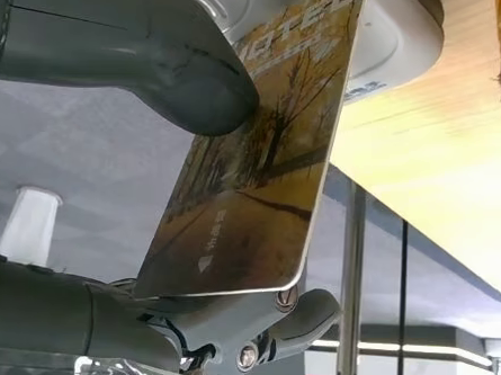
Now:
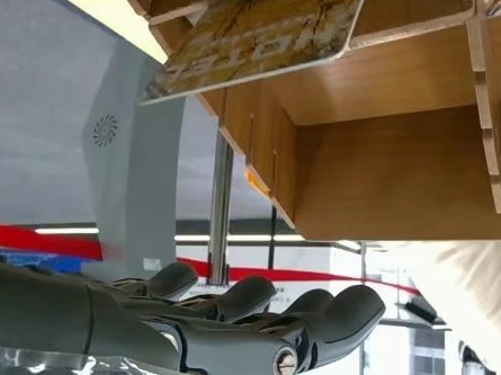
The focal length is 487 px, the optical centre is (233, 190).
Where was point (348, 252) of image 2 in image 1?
[478, 369]
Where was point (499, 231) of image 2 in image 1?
out of view
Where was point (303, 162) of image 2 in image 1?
out of view
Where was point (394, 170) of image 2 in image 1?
out of view
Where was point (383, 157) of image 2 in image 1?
out of view
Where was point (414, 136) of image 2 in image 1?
out of view
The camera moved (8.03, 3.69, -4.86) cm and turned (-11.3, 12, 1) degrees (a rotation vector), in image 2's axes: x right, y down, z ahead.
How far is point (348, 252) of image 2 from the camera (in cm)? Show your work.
Same point in image 1: (478, 369)
Lens distortion: small
Corrected for the turn = (478, 369) rotated by (11.3, -12, -1) degrees = (354, 254)
Parallax in x = 354 − 348 = 6 px, too small to triangulate
Depth ≈ 559.5 cm
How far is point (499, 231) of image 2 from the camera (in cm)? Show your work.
Same point in image 1: out of view, so can't triangulate
Depth ≈ 20.6 cm
